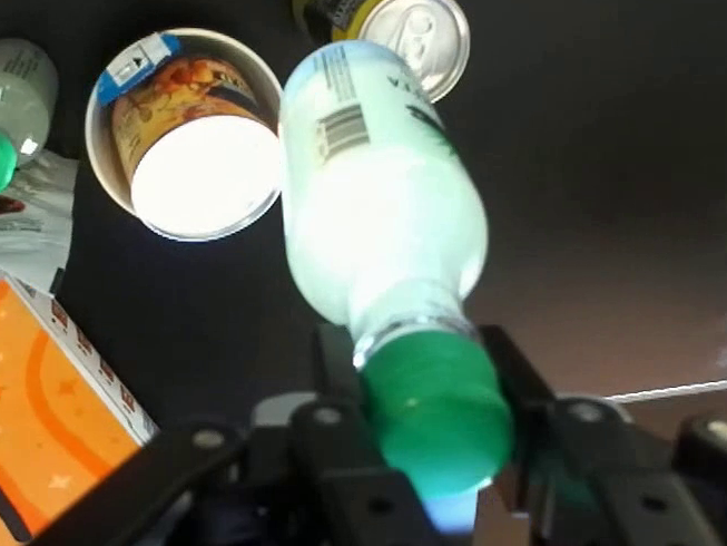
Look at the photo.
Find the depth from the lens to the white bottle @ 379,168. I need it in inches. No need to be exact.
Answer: 8 in from the camera.
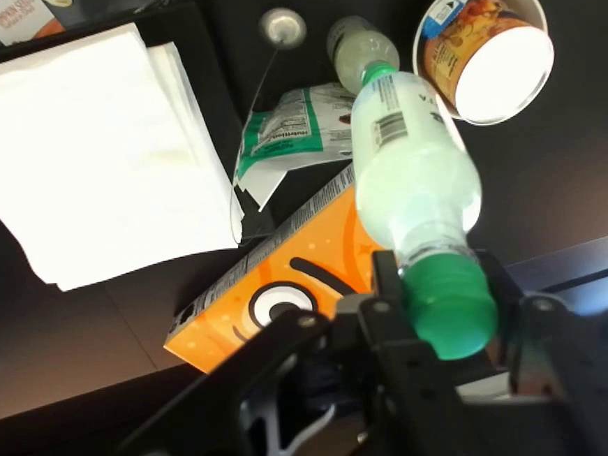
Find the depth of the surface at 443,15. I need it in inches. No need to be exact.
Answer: 15 in from the camera.
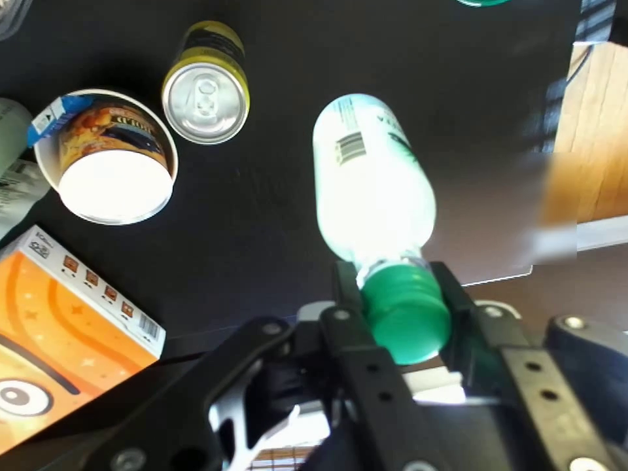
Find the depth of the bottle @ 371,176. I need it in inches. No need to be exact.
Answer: 8 in from the camera.
